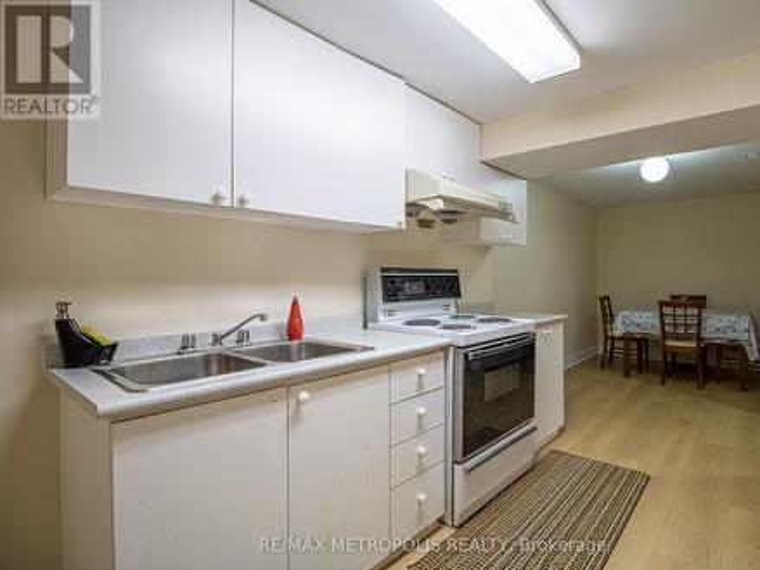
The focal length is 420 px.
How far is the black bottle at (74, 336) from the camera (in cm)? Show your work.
Endpoints: (66, 301), (82, 367)
Physical span ≈ 21.4 cm
Span in pixels = √((82 − 66)² + (367 − 301)²) = 68 px
Depth = focal length × physical span ÷ span in pixels = 420 × 21.4 ÷ 68 = 132.2 cm
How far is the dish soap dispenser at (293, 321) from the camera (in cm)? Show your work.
Endpoints: (294, 296), (294, 341)
Physical span ≈ 20.9 cm
Span in pixels = 341 − 296 = 45 px
Depth = focal length × physical span ÷ span in pixels = 420 × 20.9 ÷ 45 = 195.1 cm
